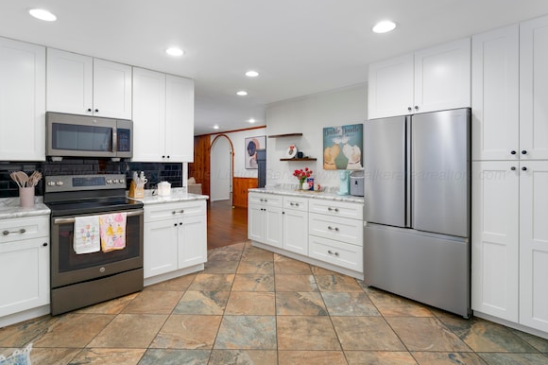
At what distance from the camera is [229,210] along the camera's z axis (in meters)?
8.14

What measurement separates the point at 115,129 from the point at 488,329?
3.77 metres

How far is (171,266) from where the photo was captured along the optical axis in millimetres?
3189

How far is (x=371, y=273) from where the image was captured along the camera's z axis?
311 centimetres

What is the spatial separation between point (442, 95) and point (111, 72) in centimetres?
322

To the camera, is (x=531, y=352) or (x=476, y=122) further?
(x=476, y=122)

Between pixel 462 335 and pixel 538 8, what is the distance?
2396 millimetres

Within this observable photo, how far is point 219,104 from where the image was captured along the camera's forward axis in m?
5.19

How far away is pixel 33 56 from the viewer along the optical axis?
2538 millimetres

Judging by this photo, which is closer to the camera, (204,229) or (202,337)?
(202,337)

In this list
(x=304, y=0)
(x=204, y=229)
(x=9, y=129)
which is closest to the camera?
(x=304, y=0)

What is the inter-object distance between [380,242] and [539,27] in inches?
83.0

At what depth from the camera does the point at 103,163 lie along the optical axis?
319 cm

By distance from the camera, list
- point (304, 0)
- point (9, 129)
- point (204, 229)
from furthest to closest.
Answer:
point (204, 229) → point (9, 129) → point (304, 0)

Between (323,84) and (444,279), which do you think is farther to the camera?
(323,84)

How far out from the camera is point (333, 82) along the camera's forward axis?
3852 millimetres

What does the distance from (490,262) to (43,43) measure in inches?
167

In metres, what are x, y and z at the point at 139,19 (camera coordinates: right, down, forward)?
(-1.01, -1.22, 2.16)

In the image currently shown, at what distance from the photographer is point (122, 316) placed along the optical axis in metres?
2.47

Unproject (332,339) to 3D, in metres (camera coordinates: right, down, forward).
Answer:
(0.42, 1.14, 2.21)

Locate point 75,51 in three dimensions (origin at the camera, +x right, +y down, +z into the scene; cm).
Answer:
(-188, -124, 272)

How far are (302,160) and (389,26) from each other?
8.07ft

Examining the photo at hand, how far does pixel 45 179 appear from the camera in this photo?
8.96 feet
